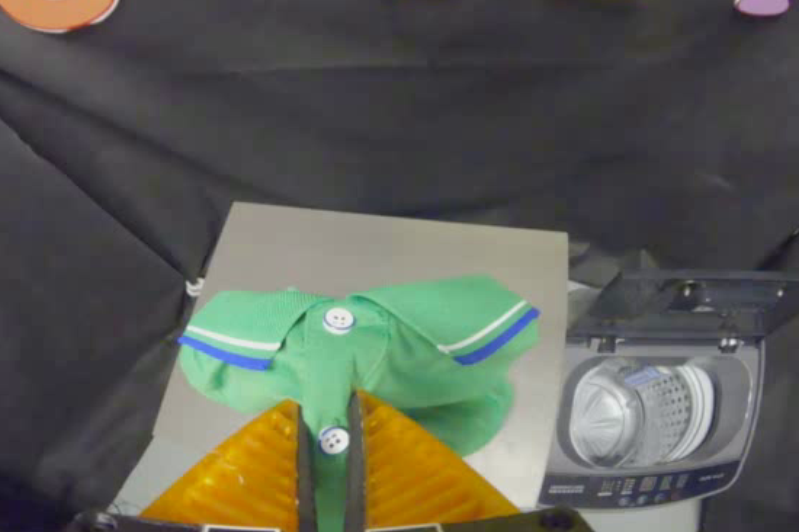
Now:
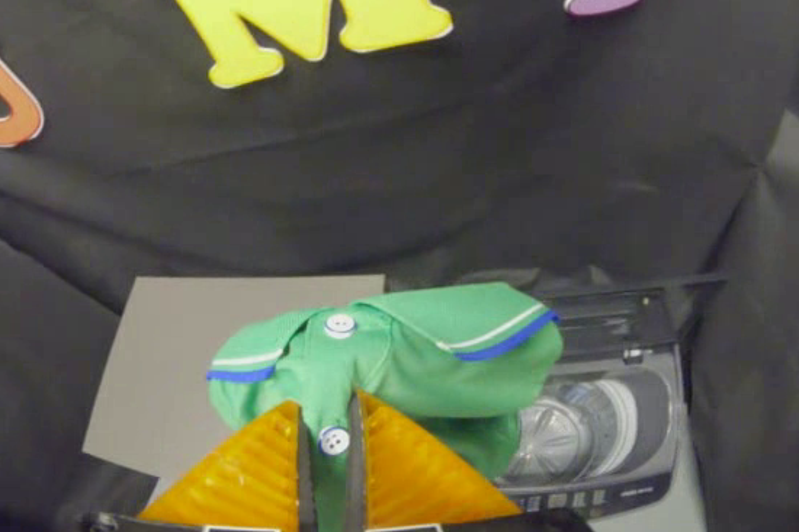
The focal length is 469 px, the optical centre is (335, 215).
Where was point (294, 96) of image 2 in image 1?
[454, 19]
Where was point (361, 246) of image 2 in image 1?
[430, 194]
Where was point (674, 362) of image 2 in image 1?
[758, 356]
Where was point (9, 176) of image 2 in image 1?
[45, 67]
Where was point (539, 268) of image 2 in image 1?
[591, 243]
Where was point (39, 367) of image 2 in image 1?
[42, 298]
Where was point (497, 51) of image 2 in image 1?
[662, 24]
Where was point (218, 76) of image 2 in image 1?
out of view
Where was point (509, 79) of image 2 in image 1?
[657, 53]
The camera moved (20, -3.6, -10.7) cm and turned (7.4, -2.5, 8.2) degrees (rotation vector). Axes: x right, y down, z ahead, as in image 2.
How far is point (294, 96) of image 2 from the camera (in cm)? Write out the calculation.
Match in image 1: (454, 19)
Lens distortion: too large to triangulate
Estimated depth: about 68.3 cm
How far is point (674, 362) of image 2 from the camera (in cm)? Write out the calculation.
Match in image 1: (758, 356)
Lens distortion: too large to triangulate
Estimated depth: about 51.5 cm
